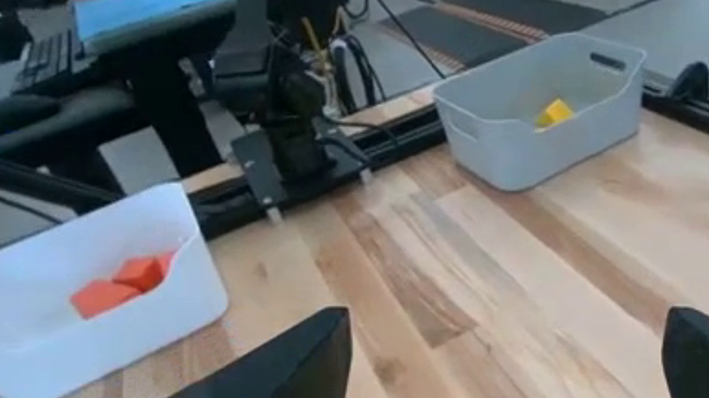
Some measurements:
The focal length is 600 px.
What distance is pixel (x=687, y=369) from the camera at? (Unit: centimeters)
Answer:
approximately 8.8 centimetres
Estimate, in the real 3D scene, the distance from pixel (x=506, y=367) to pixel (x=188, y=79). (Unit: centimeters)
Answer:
approximately 78.0 centimetres
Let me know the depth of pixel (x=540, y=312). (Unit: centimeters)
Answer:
approximately 42.5 centimetres
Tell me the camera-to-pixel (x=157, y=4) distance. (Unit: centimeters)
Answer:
approximately 109.3 centimetres
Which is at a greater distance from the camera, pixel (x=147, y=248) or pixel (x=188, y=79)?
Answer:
pixel (x=188, y=79)
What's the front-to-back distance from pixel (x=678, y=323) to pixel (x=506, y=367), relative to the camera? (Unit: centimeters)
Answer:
approximately 29.9 centimetres
